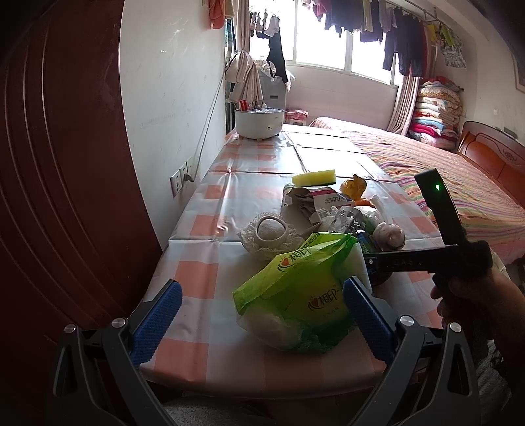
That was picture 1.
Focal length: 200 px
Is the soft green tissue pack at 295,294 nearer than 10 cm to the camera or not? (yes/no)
No
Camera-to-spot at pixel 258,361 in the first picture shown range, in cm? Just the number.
16.3
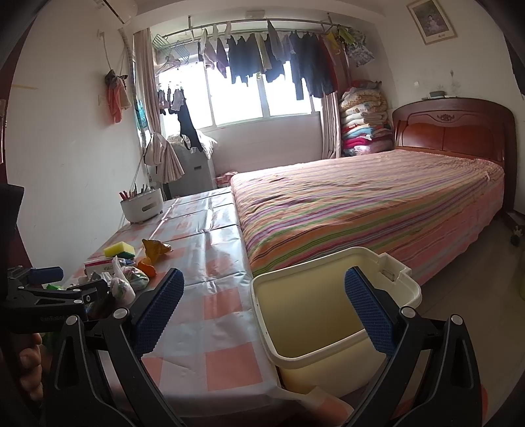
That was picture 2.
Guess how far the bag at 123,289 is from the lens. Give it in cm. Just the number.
25.0
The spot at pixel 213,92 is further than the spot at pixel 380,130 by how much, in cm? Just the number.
33.3
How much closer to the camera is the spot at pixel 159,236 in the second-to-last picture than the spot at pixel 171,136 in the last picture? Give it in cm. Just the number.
126.4
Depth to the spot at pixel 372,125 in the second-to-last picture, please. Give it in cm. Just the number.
245.0
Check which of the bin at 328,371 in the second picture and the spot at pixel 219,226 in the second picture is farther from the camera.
spot at pixel 219,226 in the second picture
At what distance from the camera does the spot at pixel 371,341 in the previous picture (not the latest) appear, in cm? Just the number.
7.0
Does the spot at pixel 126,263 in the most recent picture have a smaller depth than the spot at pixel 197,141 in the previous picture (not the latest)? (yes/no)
Yes
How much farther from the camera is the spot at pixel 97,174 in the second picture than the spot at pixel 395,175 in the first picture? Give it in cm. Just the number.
28.7
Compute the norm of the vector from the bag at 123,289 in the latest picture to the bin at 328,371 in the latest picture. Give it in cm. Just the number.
31.2
